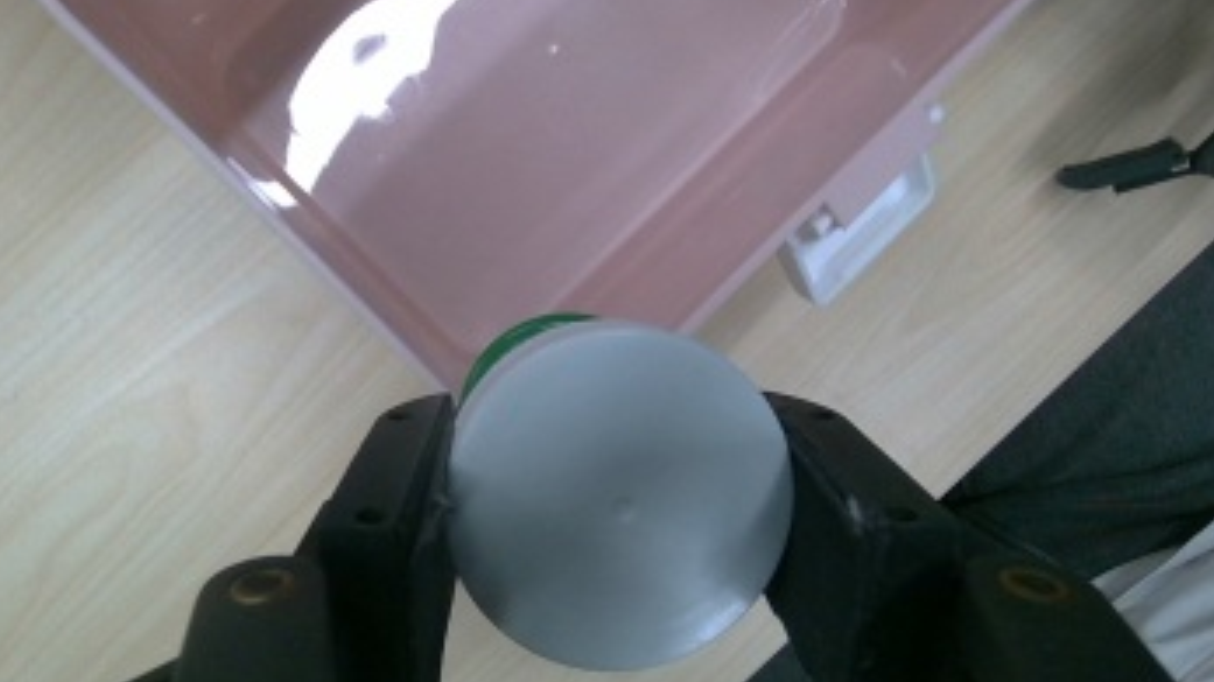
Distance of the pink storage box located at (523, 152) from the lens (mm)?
about 281 mm
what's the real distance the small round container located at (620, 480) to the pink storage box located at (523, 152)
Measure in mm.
about 219 mm
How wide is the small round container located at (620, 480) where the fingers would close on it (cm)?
about 4.0 cm
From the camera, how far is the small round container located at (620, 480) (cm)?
about 8.9 cm
